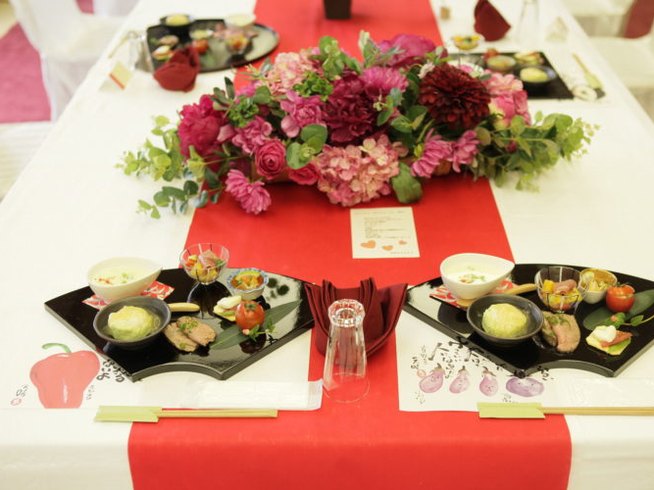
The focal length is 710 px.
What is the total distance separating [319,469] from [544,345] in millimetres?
401

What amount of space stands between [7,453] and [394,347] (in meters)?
0.59

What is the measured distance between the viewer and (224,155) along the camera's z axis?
1568 millimetres

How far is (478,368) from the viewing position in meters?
1.10

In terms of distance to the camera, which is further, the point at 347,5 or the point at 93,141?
the point at 347,5

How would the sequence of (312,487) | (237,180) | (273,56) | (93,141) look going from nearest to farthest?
1. (312,487)
2. (237,180)
3. (93,141)
4. (273,56)

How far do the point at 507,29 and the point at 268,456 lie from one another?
1819 millimetres

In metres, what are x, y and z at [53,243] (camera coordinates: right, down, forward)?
(-0.56, 0.00, 1.47)

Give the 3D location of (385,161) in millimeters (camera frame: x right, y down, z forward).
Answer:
(124, -177, 1504)

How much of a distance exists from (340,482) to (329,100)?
0.78 meters

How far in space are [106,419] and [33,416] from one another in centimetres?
11

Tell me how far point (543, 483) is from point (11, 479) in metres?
0.76

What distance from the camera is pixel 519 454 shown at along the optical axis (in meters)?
0.99

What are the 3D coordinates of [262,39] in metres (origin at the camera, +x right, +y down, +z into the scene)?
(-0.22, -0.68, 2.38)

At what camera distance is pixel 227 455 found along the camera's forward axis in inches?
39.5

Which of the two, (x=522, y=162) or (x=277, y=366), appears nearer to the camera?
(x=277, y=366)

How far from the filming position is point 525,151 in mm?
1573

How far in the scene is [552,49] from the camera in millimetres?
2280

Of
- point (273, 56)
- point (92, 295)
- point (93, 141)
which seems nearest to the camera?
point (92, 295)

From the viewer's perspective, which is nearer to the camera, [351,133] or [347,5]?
[351,133]

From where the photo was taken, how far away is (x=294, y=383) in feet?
3.56

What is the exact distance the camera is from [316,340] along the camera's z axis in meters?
1.14

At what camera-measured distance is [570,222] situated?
1496mm
